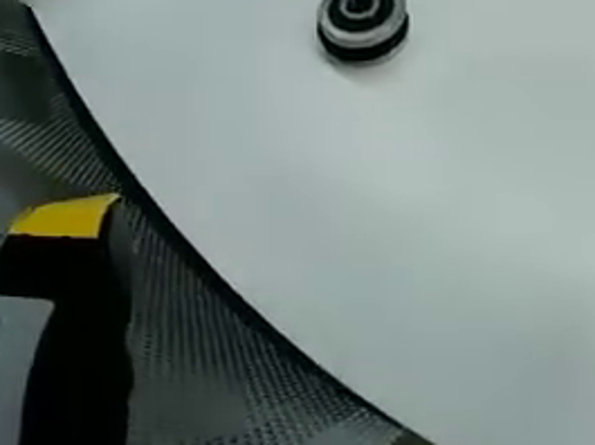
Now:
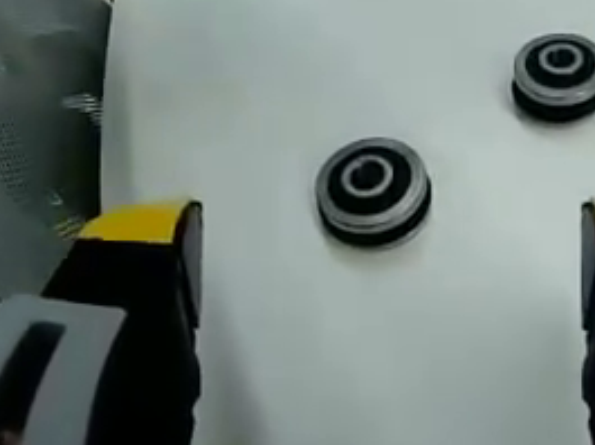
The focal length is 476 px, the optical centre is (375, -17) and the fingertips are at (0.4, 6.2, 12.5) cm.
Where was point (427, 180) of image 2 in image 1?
[404, 1]
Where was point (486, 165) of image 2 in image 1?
out of view
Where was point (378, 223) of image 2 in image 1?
[374, 37]
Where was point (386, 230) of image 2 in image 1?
[381, 43]
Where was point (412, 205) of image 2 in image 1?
[399, 19]
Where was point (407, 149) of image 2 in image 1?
out of view
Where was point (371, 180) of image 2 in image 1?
[364, 6]
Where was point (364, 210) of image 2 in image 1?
[361, 28]
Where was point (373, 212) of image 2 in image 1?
[369, 29]
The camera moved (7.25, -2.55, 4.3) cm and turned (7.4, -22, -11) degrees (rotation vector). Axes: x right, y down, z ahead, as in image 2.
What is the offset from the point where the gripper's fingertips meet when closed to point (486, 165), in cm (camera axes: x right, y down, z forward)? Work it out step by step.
Match in image 1: out of view, so can't triangulate
Depth ≈ 17.8 cm
Right of the camera ≈ 4.4 cm
Down from the camera ≈ 7.3 cm
Offset = (right, down, depth) - fingertips = (4.4, 7.3, 17.8) - (0.4, 6.2, 12.5) = (4.0, 1.1, 5.3) cm
Between the fingers? no
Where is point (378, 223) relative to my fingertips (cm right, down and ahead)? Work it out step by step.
Match in image 1: (374, 37)
Lens distortion: noticeable, but triangulation still works here
Without the rotation = (374, 37) rotated by (-7.4, 22, 11) degrees = (549, 125)
Parallax in x = 549 - 378 = 171 px
Pixels from centre = 549 - 375 = 174 px
Depth = (focal length * move right - pixels from centre * move ahead) / parallax = (476 * 7.25 - 174 * 4.3) / 171 = (3451 - 748.2) / 171 = 2702.8 / 171 = 15.8 cm
Right of the camera ≈ 0.1 cm
Down from the camera ≈ 8.7 cm
Offset = (right, down, depth) - fingertips = (0.1, 8.7, 15.8) - (0.4, 6.2, 12.5) = (-0.3, 2.5, 3.3) cm
Between the fingers? no
